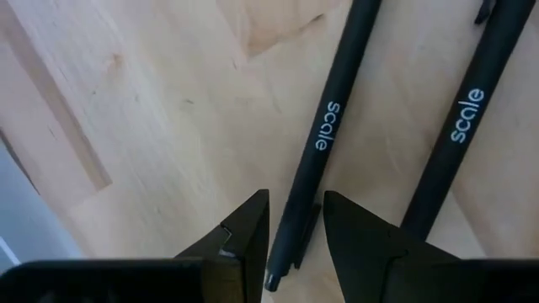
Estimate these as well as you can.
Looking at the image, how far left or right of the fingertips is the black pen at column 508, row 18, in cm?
right 6.6
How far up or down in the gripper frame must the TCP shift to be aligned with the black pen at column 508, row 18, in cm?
up 6.7
